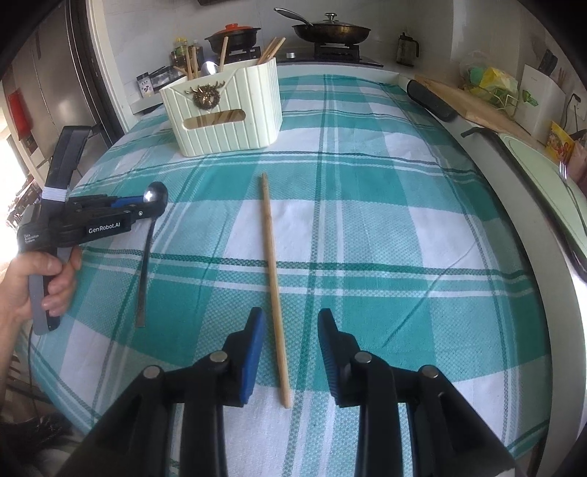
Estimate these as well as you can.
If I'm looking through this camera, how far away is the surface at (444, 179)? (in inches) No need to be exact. Around 9 inches
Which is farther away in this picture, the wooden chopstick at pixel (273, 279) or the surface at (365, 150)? The surface at (365, 150)
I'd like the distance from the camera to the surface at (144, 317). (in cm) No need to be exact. Around 16 centimetres
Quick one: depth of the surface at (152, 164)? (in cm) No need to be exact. Around 32 centimetres
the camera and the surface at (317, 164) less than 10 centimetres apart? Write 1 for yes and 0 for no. 0
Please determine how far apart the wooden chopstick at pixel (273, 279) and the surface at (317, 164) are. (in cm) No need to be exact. Around 16 centimetres
